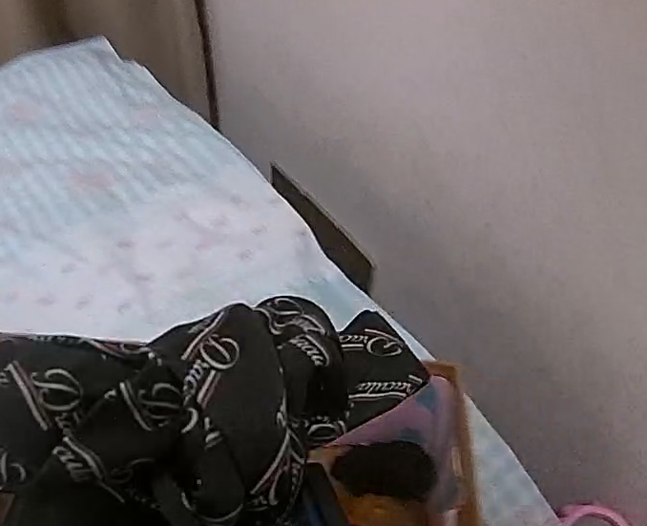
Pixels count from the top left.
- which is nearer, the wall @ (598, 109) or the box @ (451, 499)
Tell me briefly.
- The box, I think.
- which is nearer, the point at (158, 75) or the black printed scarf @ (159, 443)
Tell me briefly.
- The black printed scarf @ (159, 443), I think.
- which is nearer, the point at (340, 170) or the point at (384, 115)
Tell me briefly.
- The point at (384, 115), I think.
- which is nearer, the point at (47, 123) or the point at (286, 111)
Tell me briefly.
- The point at (47, 123), I think.
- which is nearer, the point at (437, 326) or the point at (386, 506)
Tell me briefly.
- The point at (386, 506), I think.
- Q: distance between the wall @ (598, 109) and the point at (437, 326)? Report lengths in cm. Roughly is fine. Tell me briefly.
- approx 32 cm
